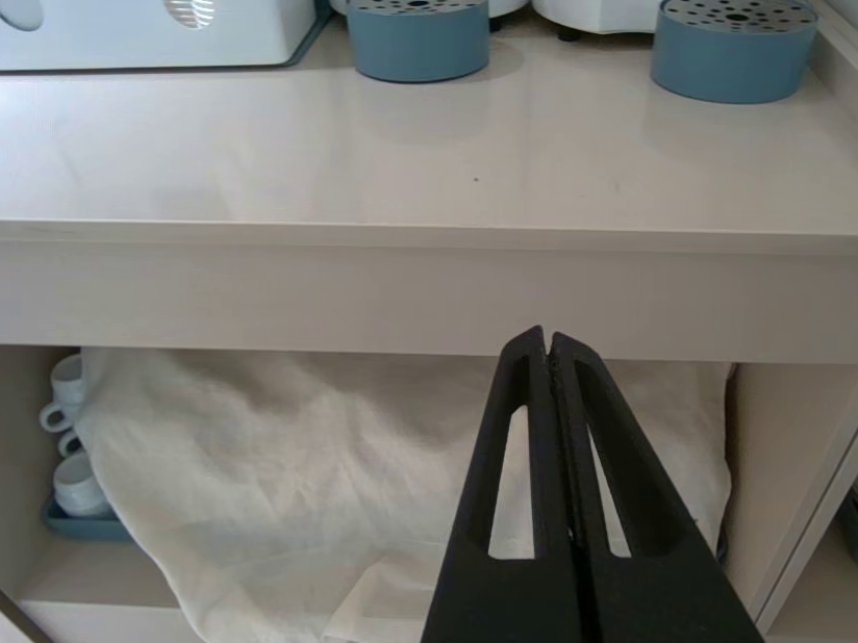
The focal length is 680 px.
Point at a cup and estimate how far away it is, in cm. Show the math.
Position in the image: (78, 492)
Edges: (64, 460), (89, 517)
Span in pixels = sqrt((89 - 64)^2 + (517 - 460)^2) = 62 px
True span: about 7.2 cm
Depth = focal length * true span / span in pixels = 680 * 7.2 / 62 = 79.0 cm
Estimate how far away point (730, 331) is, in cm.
43.2
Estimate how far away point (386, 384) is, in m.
0.690
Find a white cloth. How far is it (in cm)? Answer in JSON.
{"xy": [282, 459], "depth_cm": 71.0}
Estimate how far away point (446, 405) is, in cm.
68.5
